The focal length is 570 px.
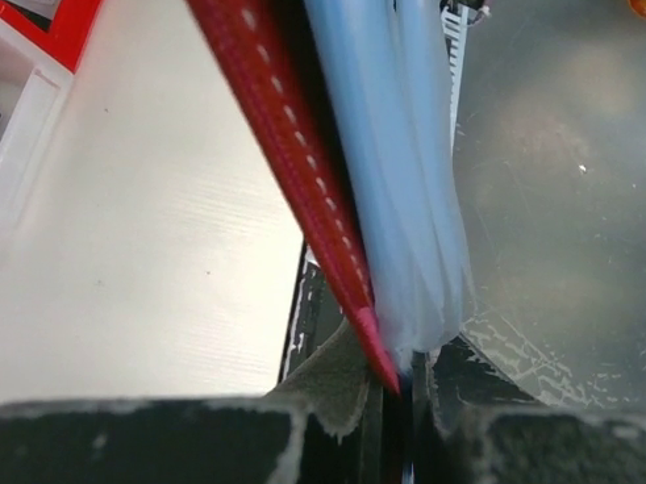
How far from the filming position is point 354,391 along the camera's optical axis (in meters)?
0.08

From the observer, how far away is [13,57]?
15.97 inches

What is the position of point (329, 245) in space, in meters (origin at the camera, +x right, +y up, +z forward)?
(0.001, 0.000, 0.077)

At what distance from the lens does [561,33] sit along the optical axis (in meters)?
0.64

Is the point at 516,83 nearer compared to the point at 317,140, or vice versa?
the point at 317,140

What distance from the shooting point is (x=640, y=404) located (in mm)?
574

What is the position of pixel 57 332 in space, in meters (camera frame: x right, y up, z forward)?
(-0.182, -0.062, 0.430)

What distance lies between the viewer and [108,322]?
1.443 feet

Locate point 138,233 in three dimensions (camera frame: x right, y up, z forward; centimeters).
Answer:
(-13.7, 0.7, 45.9)

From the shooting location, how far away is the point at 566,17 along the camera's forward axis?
652mm

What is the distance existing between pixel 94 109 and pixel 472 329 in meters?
0.37

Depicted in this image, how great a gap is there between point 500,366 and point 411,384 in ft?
1.57

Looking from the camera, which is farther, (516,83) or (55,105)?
(516,83)

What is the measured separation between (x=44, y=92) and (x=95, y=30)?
8.7 cm

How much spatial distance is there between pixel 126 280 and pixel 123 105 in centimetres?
13.9

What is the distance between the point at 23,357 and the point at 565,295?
1.570ft

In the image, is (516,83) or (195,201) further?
(516,83)

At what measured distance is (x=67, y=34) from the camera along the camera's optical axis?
0.43 m

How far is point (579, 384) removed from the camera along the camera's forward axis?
1.817ft

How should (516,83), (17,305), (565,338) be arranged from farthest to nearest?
(516,83)
(565,338)
(17,305)

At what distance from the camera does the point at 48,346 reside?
426 millimetres

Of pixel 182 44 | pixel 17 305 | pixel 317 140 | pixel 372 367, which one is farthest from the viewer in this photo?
pixel 182 44

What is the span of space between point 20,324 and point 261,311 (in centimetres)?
16.4
